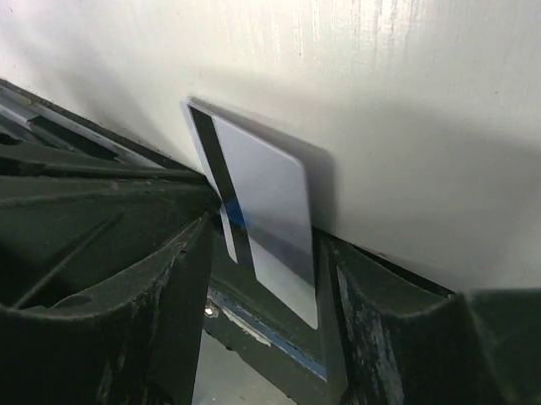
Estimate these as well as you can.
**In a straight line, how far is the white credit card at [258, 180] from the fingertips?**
0.030 m

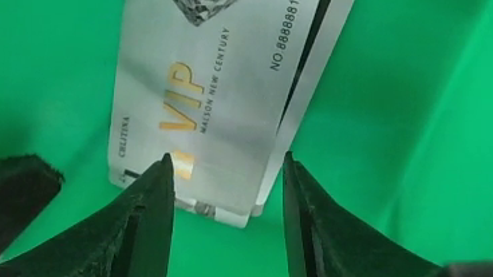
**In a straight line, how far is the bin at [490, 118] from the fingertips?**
0.071 m

